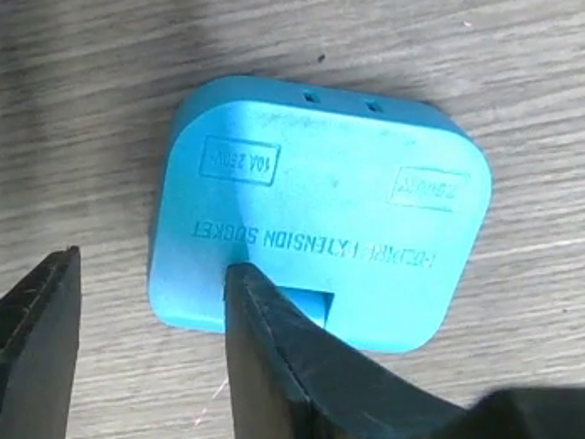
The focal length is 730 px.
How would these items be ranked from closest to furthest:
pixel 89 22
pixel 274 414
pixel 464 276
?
1. pixel 274 414
2. pixel 89 22
3. pixel 464 276

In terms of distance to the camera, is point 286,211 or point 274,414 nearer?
point 274,414

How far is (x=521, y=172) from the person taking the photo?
0.171 metres

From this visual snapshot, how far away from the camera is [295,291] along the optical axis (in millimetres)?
158

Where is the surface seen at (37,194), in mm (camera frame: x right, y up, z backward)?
(-56, 5, -154)

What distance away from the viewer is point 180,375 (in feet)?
0.603

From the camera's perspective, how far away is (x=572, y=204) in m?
0.177

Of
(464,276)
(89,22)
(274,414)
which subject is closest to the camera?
(274,414)

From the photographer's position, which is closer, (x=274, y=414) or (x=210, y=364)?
(x=274, y=414)

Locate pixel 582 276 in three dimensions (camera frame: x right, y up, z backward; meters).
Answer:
(0.067, -0.013, -0.187)

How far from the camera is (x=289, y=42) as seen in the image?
0.148m

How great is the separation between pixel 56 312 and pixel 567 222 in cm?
12.0

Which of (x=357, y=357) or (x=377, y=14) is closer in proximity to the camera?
(x=357, y=357)

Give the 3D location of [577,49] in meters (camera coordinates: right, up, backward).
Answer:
(0.057, 0.035, -0.159)

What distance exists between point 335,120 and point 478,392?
9.5 cm

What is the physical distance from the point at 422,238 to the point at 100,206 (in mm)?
69

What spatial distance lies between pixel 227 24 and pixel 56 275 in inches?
2.35

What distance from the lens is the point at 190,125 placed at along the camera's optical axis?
137 millimetres

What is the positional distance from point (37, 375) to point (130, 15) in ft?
0.248

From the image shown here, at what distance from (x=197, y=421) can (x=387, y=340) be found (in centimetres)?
5.9

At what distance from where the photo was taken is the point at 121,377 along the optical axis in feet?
0.595

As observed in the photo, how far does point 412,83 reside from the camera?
0.156 m

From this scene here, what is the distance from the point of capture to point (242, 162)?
0.142 meters
